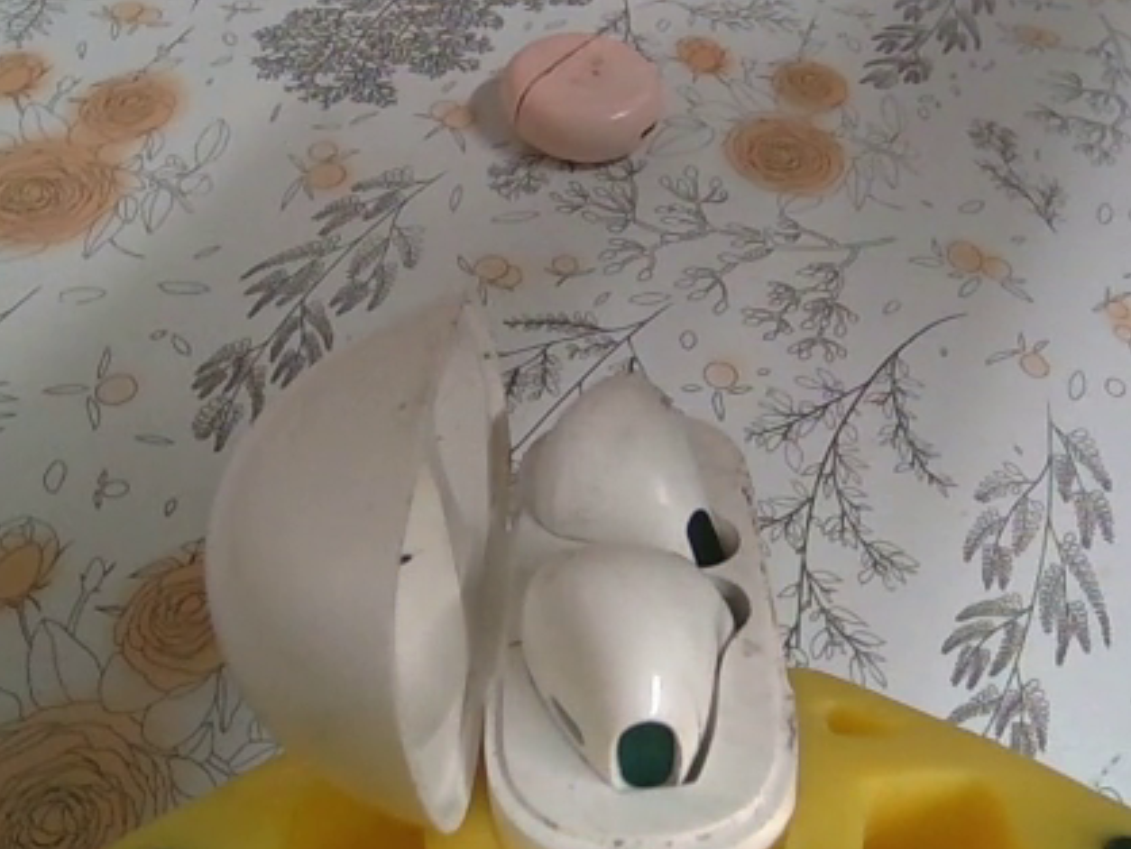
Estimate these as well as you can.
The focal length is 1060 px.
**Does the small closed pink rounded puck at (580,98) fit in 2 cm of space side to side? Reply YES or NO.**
NO

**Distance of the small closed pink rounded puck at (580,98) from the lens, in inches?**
about 12.4 in

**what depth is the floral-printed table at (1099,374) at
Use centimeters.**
about 29.1 cm

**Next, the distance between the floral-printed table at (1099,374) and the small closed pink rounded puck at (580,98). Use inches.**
about 6.6 in

